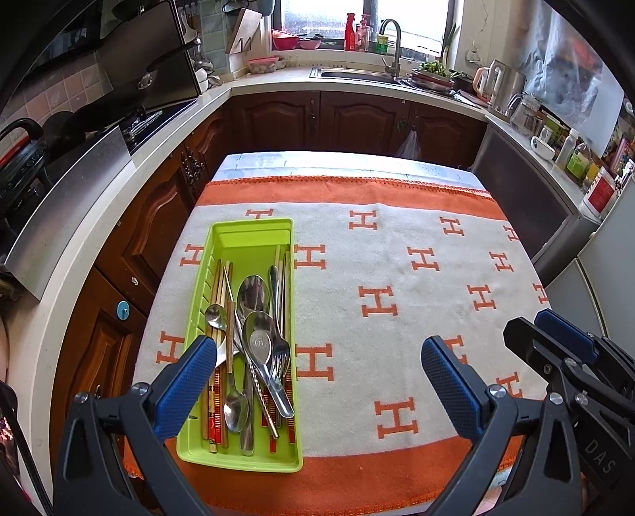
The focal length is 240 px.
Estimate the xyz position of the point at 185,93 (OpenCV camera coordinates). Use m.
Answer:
(-0.482, -0.650, 0.632)

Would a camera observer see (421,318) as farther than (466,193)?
No

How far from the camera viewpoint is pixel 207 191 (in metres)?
0.44

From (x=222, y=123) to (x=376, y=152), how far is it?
0.64 meters

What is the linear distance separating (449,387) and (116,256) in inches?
19.37

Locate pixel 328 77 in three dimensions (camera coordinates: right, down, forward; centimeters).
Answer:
(5.2, -78.2, 76.6)

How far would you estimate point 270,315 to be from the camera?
0.913 feet

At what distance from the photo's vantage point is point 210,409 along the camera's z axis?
0.21 m

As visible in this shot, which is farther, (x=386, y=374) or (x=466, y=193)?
(x=466, y=193)

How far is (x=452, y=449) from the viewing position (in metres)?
0.19

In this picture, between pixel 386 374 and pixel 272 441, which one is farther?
pixel 386 374

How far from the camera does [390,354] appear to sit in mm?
263

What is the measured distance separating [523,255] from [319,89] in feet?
2.77

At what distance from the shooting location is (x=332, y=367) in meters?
0.25

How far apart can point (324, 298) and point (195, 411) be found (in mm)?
206

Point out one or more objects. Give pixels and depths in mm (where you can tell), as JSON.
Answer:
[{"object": "sink", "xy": [357, 73], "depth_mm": 937}, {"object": "stove", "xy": [135, 119], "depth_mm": 493}, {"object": "kettle", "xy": [500, 83]}, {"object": "lime green tray", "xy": [249, 241], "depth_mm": 346}]

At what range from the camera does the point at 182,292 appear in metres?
0.30

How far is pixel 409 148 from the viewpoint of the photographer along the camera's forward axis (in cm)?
89.1
